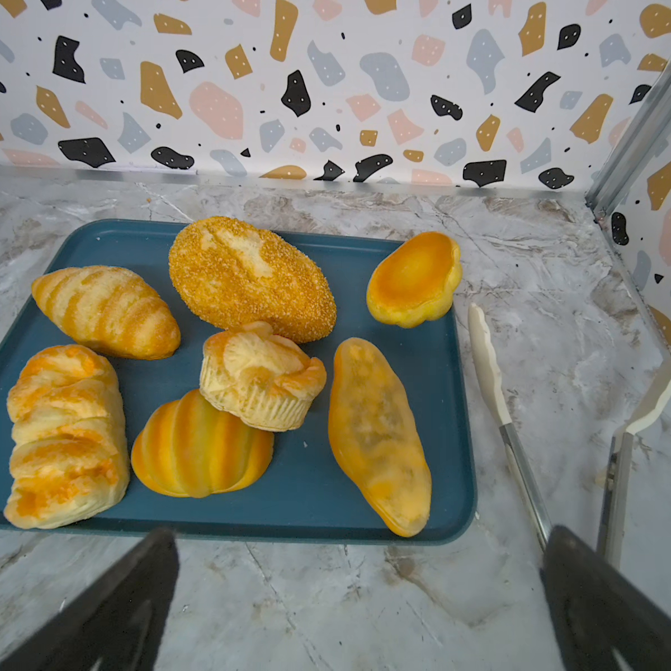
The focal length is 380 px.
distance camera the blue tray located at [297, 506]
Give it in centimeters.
26.8 centimeters.
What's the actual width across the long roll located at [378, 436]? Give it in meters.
0.060 meters.
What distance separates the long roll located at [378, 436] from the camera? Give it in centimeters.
25.8 centimeters.
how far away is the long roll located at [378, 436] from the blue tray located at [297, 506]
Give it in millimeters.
76 millimeters.
